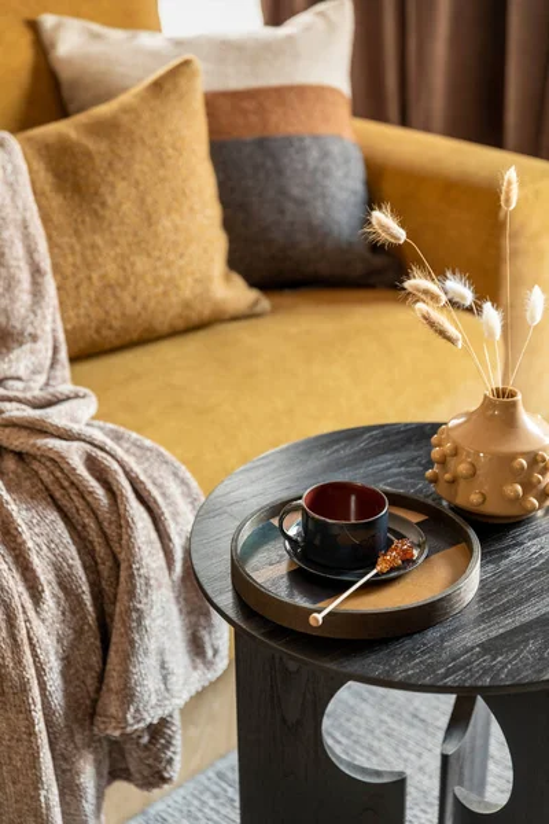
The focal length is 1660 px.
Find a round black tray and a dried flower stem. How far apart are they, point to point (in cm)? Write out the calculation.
Round black tray: at (368, 602), depth ≈ 147.6 cm
Dried flower stem: at (508, 205), depth ≈ 157.9 cm
Difference in the image plane ≈ 39.2 cm
Depth difference = 157.9 - 147.6 = 10.3 cm
Total distance = sqrt(difference in the image plane^2 + depth difference^2) = sqrt(39.2^2 + 10.3^2) = 40.5 cm
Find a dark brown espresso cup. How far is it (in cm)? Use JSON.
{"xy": [339, 525], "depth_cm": 148.1}
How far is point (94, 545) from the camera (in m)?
1.721
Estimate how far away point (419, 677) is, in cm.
140.6
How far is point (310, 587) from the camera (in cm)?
149.9
